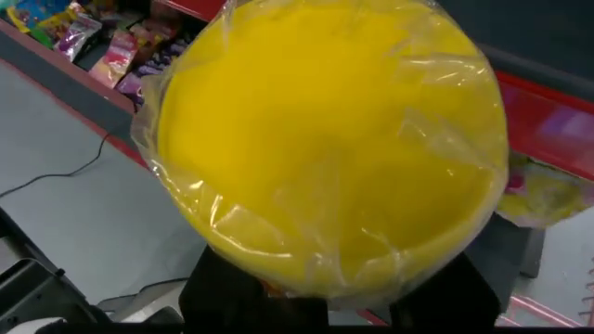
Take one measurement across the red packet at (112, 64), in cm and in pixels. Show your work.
True size ≈ 15.2 cm
Opposite edges: (101, 82), (132, 35)
Size in pixels = √((132 - 101)² + (82 - 35)²) = 56 px
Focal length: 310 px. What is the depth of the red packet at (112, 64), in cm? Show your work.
Distance = focal length × true size / size in pixels = 310 × 15.2 / 56 = 84.1 cm
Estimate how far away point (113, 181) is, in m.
1.243
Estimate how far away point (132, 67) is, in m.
0.808
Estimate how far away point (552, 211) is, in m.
0.497
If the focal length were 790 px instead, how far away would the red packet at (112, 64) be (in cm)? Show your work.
Distance = focal length × true size / size in pixels = 790 × 15.2 / 56 = 214.4 cm
